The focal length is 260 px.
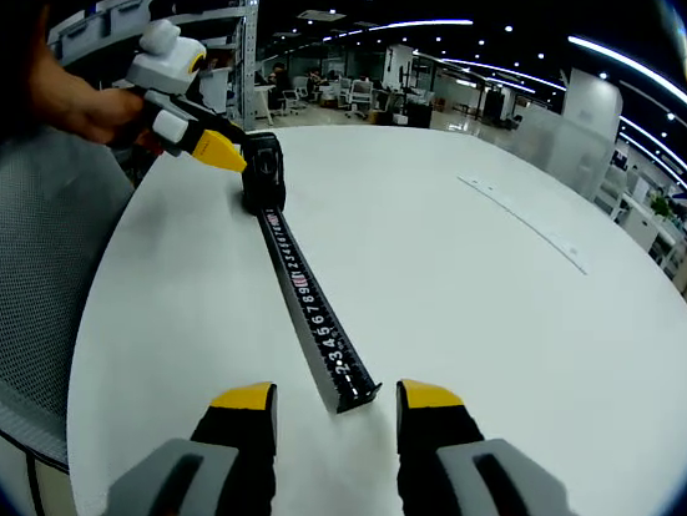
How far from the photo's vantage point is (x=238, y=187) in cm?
34.7

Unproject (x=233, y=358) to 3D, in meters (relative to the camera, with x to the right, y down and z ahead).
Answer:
(-0.073, 0.067, 0.156)

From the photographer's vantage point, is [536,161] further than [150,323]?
Yes

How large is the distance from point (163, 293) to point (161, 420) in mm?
114

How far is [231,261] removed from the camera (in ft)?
0.750

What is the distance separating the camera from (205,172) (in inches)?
15.43

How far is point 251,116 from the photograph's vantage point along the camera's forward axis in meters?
0.987

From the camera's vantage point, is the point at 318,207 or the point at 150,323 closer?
the point at 150,323

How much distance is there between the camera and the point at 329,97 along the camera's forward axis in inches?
192.47

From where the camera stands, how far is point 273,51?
15.229 ft

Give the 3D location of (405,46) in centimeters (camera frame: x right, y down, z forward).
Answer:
(147.4, -493.3, 456.5)

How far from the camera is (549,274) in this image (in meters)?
0.258

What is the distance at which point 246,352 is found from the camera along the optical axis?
16.2cm

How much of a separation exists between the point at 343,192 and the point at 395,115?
4630 mm

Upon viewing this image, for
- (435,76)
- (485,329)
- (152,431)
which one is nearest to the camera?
(152,431)

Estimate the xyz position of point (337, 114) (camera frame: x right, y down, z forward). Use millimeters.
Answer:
(-115, -2843, 4655)

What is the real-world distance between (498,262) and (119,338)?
0.380 metres

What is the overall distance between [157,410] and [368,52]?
7.032 meters

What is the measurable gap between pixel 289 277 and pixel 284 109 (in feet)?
16.392

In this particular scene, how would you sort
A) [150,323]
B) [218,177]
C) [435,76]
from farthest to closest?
1. [435,76]
2. [218,177]
3. [150,323]

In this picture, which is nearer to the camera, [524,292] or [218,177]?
[524,292]

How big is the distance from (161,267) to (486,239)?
1.217ft

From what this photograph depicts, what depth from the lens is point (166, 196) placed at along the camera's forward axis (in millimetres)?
322
